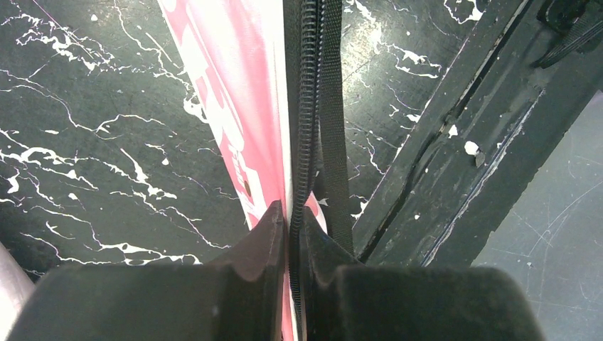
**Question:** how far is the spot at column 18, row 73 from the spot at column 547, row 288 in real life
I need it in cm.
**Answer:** About 60.4 cm.

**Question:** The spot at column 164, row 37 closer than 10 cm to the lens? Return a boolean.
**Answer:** False

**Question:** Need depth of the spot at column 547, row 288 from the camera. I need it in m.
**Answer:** About 0.386 m.

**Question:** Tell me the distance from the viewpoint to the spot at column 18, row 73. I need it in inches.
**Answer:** About 9.7 in.

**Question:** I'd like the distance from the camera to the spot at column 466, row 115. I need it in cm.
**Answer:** About 30.8 cm.

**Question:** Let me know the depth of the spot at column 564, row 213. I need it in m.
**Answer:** About 0.356 m.

